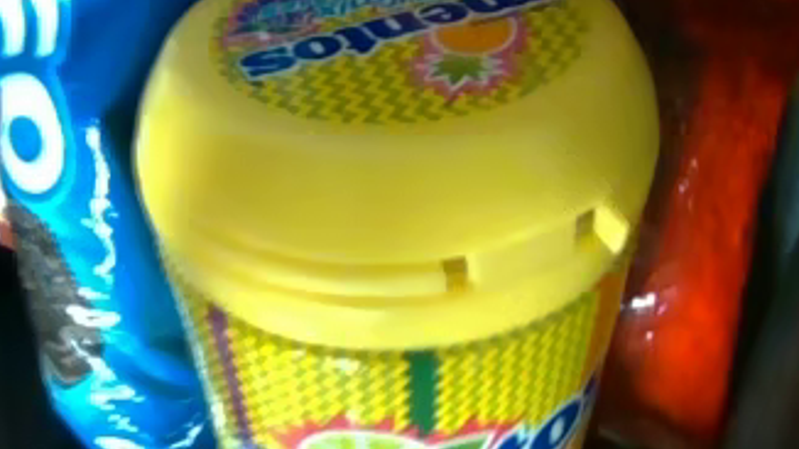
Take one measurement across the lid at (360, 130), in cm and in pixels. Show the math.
Real size ≈ 5.1 cm
Opposite edges: (135, 157), (651, 96)
Size in the image = √((651 - 135)² + (157 - 96)²) = 520 px
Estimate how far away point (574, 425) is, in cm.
9.8
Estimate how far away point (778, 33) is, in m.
0.10
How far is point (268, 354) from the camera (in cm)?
8.0
